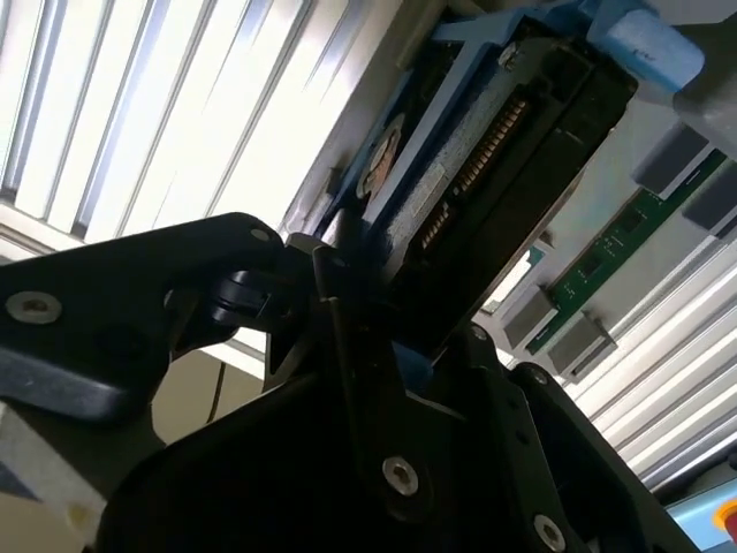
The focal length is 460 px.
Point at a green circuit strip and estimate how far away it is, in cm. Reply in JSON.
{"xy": [646, 212], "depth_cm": 23.2}
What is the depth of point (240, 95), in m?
0.222
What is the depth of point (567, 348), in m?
0.274
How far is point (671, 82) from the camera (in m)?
0.088
